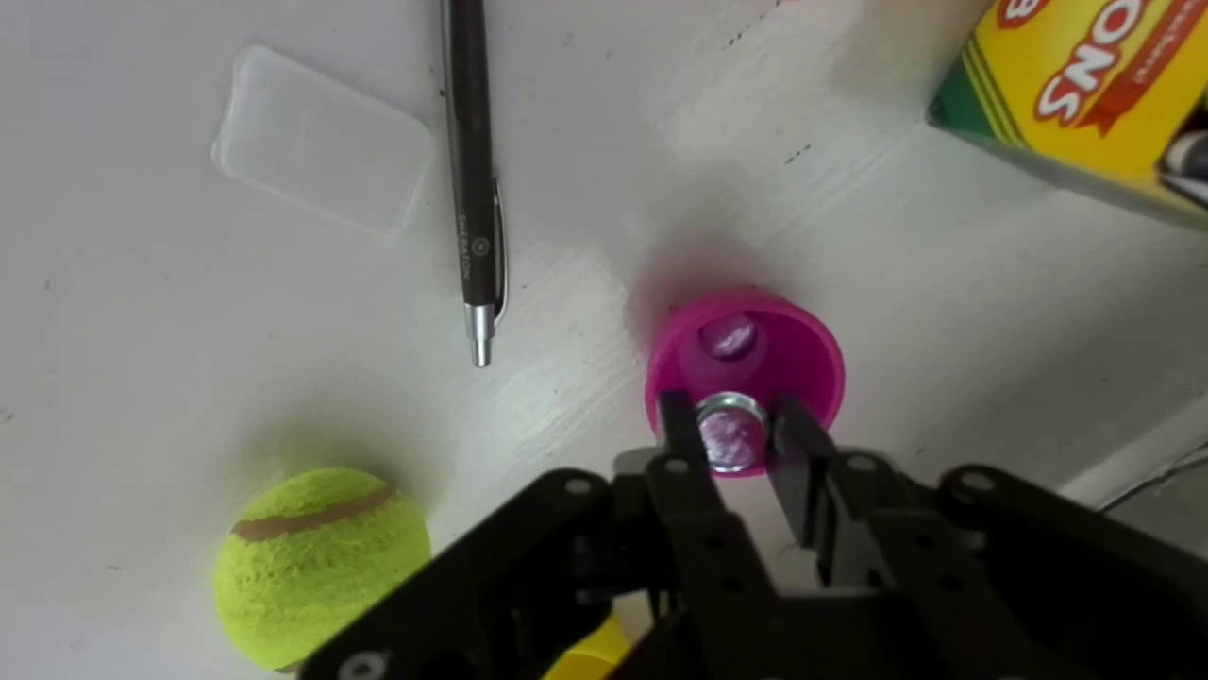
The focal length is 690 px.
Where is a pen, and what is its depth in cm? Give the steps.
Pixel: (472, 170)
Edge pixels: (451, 185), (497, 181)
Size in the image = √((497 − 451)² + (185 − 181)²) = 46 px
Actual size ≈ 1.3 cm
Distance = focal length × actual size / size in the image = 690 × 1.3 / 46 = 19.5 cm
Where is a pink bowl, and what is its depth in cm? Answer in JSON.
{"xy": [820, 363], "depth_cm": 19.6}
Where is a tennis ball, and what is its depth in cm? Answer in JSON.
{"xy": [321, 562], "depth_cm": 19.2}
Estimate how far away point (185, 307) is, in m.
0.212
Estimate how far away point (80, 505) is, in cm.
23.9
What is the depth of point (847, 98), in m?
0.200
